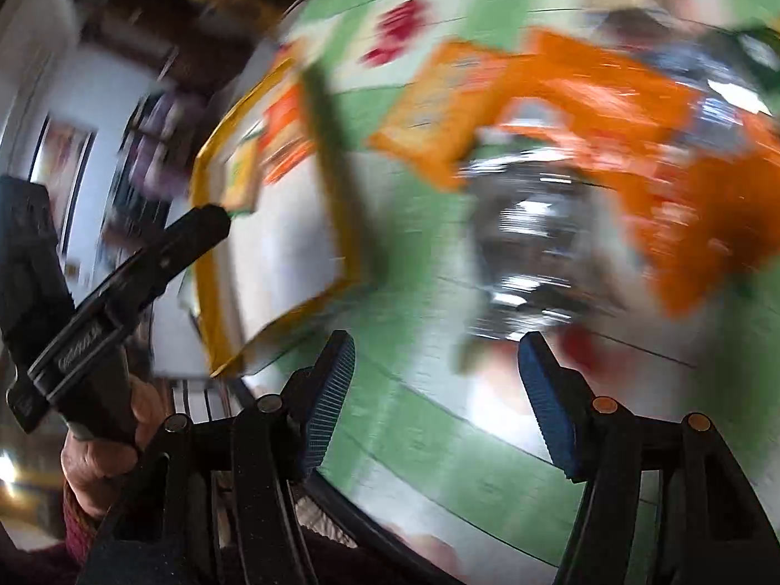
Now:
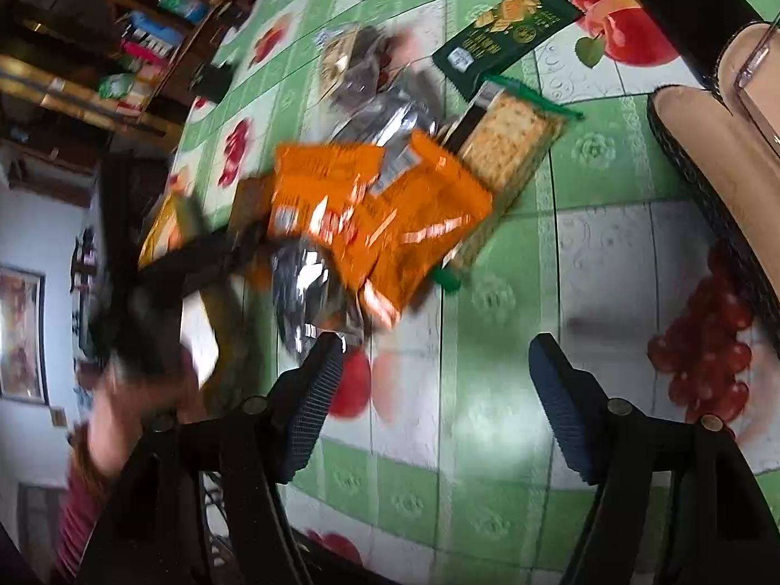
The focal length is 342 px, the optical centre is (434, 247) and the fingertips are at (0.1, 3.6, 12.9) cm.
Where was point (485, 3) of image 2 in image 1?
[763, 6]
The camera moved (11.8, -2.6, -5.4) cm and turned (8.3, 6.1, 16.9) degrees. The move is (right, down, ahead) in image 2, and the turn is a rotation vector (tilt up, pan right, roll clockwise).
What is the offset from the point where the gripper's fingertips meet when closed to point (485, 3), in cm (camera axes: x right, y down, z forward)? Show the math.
Match in image 1: (763, 6)
Lens distortion: too large to triangulate
Depth ≈ 19.0 cm
Right of the camera ≈ 3.5 cm
Down from the camera ≈ -16.9 cm
From the fingertips = (right, down, depth) − fingertips = (3.5, -16.9, 19.0) − (0.1, 3.6, 12.9) = (3.4, -20.5, 6.1) cm
Between the fingers? no
